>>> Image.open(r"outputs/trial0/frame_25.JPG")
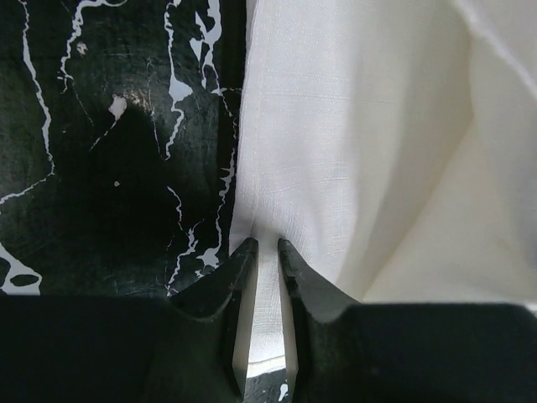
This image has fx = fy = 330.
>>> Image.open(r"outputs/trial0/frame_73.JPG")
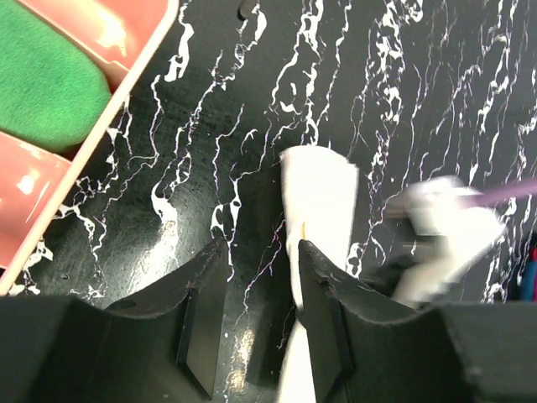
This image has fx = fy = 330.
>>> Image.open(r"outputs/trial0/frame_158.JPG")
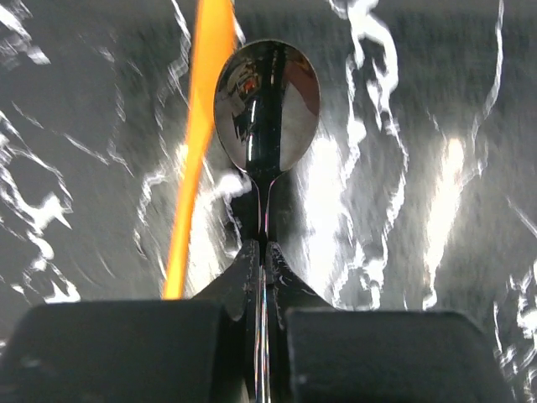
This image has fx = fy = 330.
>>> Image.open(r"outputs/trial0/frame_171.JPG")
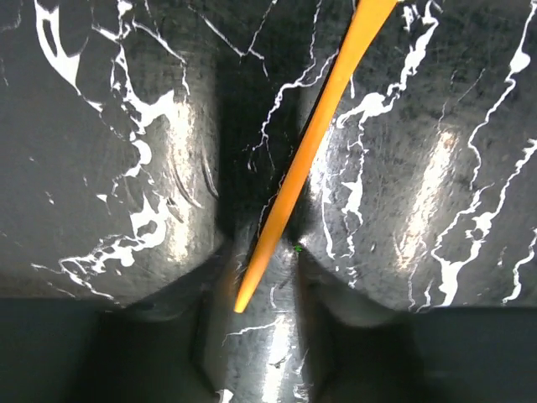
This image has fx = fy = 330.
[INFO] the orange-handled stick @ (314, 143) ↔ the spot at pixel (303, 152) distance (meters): 0.006
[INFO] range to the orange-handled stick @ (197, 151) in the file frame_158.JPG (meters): 0.134
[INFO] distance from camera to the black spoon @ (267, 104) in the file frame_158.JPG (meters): 0.114
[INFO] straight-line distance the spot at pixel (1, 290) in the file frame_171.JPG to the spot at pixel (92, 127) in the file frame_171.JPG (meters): 0.102
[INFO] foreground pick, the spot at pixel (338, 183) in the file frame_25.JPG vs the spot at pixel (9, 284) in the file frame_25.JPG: spot at pixel (9, 284) in the file frame_25.JPG
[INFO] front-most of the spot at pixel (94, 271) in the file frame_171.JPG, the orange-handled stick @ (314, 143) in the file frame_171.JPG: orange-handled stick @ (314, 143) in the file frame_171.JPG
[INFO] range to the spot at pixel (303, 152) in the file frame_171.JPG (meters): 0.132
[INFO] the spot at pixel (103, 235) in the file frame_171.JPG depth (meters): 0.148
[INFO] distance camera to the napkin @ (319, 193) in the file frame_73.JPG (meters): 0.294
